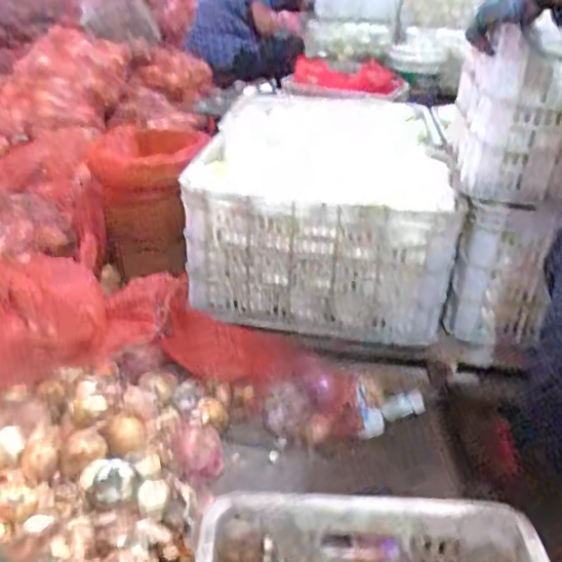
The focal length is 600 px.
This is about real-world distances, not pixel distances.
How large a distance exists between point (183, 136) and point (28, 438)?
124.8 centimetres

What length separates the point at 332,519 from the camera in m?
0.67

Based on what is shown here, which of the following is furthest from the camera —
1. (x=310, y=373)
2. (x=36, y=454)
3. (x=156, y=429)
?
(x=310, y=373)

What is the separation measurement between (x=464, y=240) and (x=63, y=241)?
943mm

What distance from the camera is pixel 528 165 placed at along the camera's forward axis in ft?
3.34

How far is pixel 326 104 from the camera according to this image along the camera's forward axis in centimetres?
150.9

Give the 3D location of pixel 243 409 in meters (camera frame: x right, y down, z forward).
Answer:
(-0.071, 0.243, 1.137)

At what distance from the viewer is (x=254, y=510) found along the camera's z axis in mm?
672

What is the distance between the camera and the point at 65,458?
0.99 m

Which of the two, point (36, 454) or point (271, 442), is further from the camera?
point (271, 442)

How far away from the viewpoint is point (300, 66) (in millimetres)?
2480

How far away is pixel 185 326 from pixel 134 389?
0.16 m

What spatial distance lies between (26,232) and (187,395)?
0.52m

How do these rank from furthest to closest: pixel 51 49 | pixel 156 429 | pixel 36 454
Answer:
pixel 51 49 → pixel 156 429 → pixel 36 454

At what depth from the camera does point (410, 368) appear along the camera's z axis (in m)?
1.24

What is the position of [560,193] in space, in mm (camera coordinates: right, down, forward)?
(479, -150, 1030)

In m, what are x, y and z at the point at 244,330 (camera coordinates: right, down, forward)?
(-0.073, 0.100, 1.213)

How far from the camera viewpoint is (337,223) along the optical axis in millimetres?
1063

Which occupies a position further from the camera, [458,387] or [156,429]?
[458,387]

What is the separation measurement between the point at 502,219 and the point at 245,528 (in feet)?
2.28

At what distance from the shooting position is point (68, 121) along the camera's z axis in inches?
83.10

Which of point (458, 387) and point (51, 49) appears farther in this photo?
point (51, 49)

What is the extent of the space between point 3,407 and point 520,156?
3.308ft
